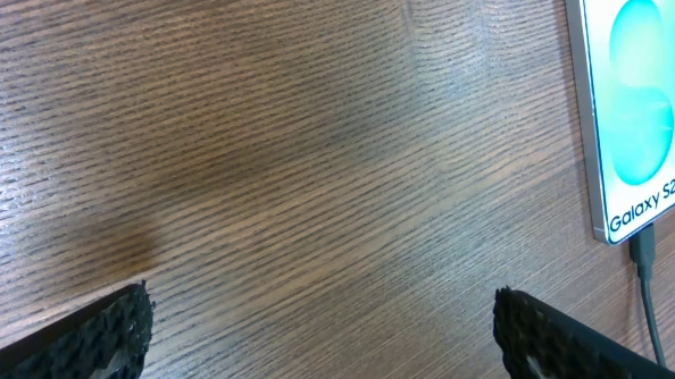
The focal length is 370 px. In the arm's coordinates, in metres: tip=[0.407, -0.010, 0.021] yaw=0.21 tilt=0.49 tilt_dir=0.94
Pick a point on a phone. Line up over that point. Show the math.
Phone: pixel (623, 2)
Where the gripper would land: (289, 260)
Error right in the image ≈ 0.157 m
Error up in the image ≈ 0.105 m
Image right, in the arm's axes = (cos(yaw), sin(yaw)) = (cos(0.21), sin(0.21)) = (0.978, 0.208)
Image up, in the arm's axes = (-sin(yaw), cos(yaw)) = (-0.208, 0.978)
Move = error right × image right + error up × image up = 0.157 × (0.978, 0.208) + 0.105 × (-0.208, 0.978) = (0.132, 0.135) m
Goal = tip + move = (0.407, -0.010) + (0.132, 0.135) = (0.539, 0.125) m
Distance to move = √(0.132² + 0.135²) = 0.189 m
Lined up to begin with (within 0.02 m)? 0.189 ≥ 0.02, so no
